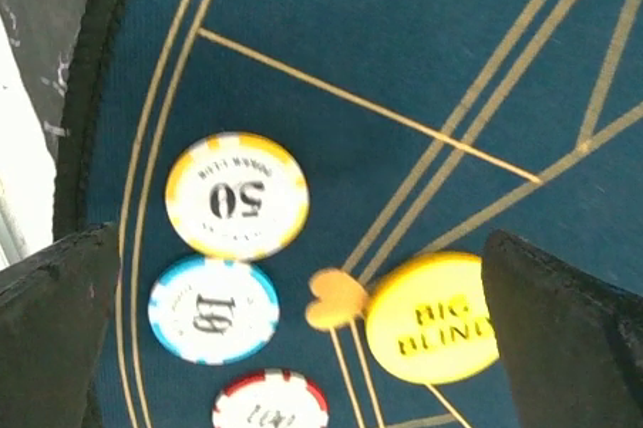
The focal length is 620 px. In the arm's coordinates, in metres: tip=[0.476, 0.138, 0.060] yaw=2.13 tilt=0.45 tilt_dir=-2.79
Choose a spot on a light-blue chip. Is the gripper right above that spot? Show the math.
Light-blue chip: pixel (214, 309)
Where the gripper would land: (289, 189)
Offset right in the picture ≈ -0.023 m
Offset up in the picture ≈ -0.040 m
Picture right, in the arm's axes = (cos(yaw), sin(yaw)) = (cos(2.13), sin(2.13)) = (-0.531, 0.848)
Picture up, in the arm's axes = (-sin(yaw), cos(yaw)) = (-0.848, -0.531)
Move = offset right * picture right + offset up * picture up = -0.023 * (-0.531, 0.848) + (-0.040) * (-0.848, -0.531) = (0.046, 0.002) m
New position = tip + move = (0.476, 0.138) + (0.046, 0.002) = (0.522, 0.140) m
Distance to move = sqrt(0.046^2 + 0.002^2) = 0.046 m
Lined up (within 0.02 m)? 0.046 >= 0.02, so no
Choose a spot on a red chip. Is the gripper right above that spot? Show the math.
Red chip: pixel (270, 413)
Where the gripper would land: (289, 189)
Offset right in the picture ≈ -0.007 m
Offset up in the picture ≈ -0.088 m
Picture right, in the arm's axes = (cos(yaw), sin(yaw)) = (cos(2.13), sin(2.13)) = (-0.531, 0.848)
Picture up, in the arm's axes = (-sin(yaw), cos(yaw)) = (-0.848, -0.531)
Move = offset right * picture right + offset up * picture up = -0.007 * (-0.531, 0.848) + (-0.088) * (-0.848, -0.531) = (0.078, 0.041) m
New position = tip + move = (0.476, 0.138) + (0.078, 0.041) = (0.554, 0.179) m
Distance to move = sqrt(0.078^2 + 0.041^2) = 0.088 m
Lined up (within 0.02 m)? 0.088 >= 0.02, so no
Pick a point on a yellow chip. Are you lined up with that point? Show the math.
Yellow chip: pixel (238, 196)
Where the gripper would land: (289, 189)
Offset right in the picture ≈ -0.014 m
Offset up in the picture ≈ -0.001 m
Picture right, in the arm's axes = (cos(yaw), sin(yaw)) = (cos(2.13), sin(2.13)) = (-0.531, 0.848)
Picture up, in the arm's axes = (-sin(yaw), cos(yaw)) = (-0.848, -0.531)
Move = offset right * picture right + offset up * picture up = -0.014 * (-0.531, 0.848) + (-0.001) * (-0.848, -0.531) = (0.008, -0.011) m
New position = tip + move = (0.476, 0.138) + (0.008, -0.011) = (0.484, 0.127) m
Distance to move = sqrt(0.008^2 + (-0.011)^2) = 0.014 m
Lined up (within 0.02 m)? 0.014 < 0.02, so yes
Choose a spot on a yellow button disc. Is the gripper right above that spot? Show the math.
Yellow button disc: pixel (434, 317)
Where the gripper would land: (289, 189)
Offset right in the picture ≈ 0.047 m
Offset up in the picture ≈ -0.048 m
Picture right, in the arm's axes = (cos(yaw), sin(yaw)) = (cos(2.13), sin(2.13)) = (-0.531, 0.848)
Picture up, in the arm's axes = (-sin(yaw), cos(yaw)) = (-0.848, -0.531)
Move = offset right * picture right + offset up * picture up = 0.047 * (-0.531, 0.848) + (-0.048) * (-0.848, -0.531) = (0.016, 0.065) m
New position = tip + move = (0.476, 0.138) + (0.016, 0.065) = (0.492, 0.203) m
Distance to move = sqrt(0.016^2 + 0.065^2) = 0.067 m
Lined up (within 0.02 m)? 0.067 >= 0.02, so no
